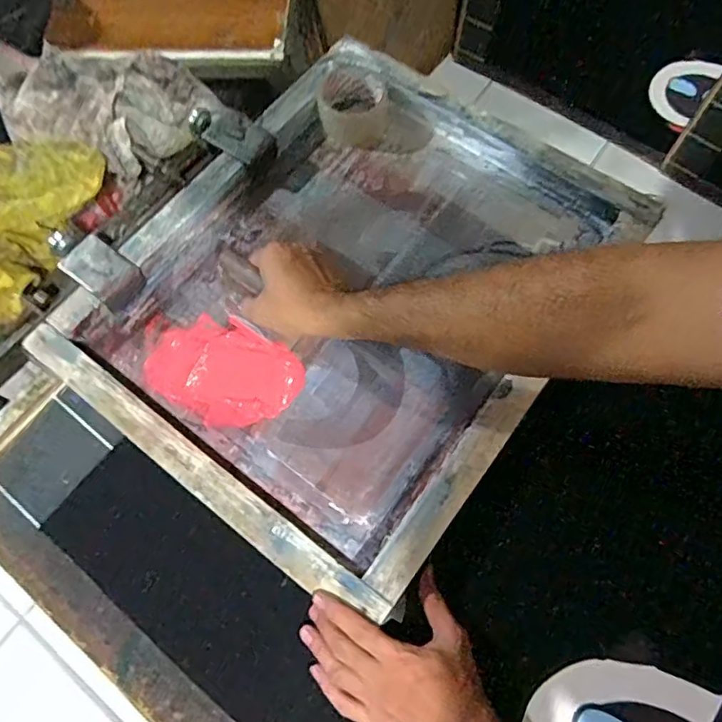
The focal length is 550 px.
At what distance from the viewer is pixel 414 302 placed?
42.0 centimetres

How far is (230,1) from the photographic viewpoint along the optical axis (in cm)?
108.0

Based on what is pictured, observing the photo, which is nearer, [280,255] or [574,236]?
[280,255]

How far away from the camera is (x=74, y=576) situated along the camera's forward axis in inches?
21.37

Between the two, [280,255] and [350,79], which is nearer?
[280,255]

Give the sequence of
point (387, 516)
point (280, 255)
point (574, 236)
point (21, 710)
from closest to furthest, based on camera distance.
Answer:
point (280, 255), point (387, 516), point (574, 236), point (21, 710)

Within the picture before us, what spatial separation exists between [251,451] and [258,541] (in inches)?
3.90

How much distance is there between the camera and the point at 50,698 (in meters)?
1.169

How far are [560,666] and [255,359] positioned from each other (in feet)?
1.390

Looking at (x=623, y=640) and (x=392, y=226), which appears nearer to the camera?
(x=623, y=640)

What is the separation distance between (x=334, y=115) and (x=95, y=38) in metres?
0.722

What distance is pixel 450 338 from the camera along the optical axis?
1.309ft

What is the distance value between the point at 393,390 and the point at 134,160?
0.446 m

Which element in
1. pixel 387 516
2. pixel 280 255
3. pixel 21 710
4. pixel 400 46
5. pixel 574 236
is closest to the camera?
pixel 280 255

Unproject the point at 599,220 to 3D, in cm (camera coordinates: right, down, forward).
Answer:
(28.4, -16.8, 66.1)

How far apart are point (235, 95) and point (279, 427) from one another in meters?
0.782

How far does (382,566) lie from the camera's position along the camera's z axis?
501 mm

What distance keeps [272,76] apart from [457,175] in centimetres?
55.5

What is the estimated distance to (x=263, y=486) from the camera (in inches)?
22.18

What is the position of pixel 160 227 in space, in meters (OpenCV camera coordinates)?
(-0.231, -0.154, 0.641)

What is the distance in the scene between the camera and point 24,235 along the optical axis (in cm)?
66.0

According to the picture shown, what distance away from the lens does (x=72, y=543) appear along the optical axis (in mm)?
554

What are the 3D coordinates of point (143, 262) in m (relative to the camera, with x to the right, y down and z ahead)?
(-0.247, -0.112, 0.628)
